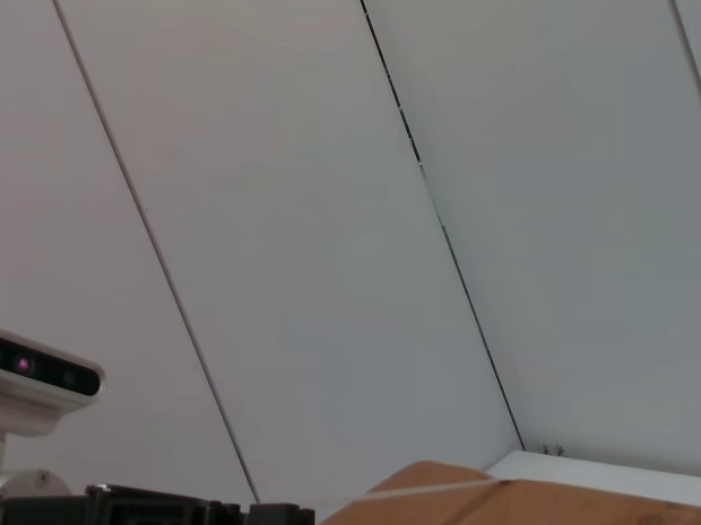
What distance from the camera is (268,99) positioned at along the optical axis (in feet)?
2.77

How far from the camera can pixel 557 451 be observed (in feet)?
3.04

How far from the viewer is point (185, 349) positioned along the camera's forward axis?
2.531 feet

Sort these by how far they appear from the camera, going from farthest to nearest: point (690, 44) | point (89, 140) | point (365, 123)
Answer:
point (365, 123), point (89, 140), point (690, 44)

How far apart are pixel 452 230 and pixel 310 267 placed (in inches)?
8.75

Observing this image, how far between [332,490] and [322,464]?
0.04 meters

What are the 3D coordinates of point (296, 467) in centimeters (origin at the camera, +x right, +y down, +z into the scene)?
(-6.4, 24.5, 81.9)

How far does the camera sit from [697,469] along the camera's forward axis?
0.76m

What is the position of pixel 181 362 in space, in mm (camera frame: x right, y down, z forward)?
(-188, 112, 768)

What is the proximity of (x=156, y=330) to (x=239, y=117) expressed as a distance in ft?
0.88

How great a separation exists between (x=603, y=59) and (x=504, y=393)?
485 millimetres

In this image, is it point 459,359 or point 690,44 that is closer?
point 690,44

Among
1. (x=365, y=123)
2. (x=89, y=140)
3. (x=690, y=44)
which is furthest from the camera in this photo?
(x=365, y=123)

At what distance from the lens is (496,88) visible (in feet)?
2.65

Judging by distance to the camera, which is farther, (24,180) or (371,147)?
(371,147)

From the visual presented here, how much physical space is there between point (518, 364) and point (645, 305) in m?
0.23

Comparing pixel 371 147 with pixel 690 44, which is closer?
pixel 690 44

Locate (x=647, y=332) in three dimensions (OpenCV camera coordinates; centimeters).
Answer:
(32.4, 7.7, 75.0)

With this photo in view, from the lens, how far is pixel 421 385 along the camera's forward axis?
917mm

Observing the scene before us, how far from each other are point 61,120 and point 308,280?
0.33 metres

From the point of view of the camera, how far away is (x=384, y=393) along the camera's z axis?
888mm

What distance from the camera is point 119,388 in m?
0.74

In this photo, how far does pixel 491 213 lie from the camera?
88.0 centimetres
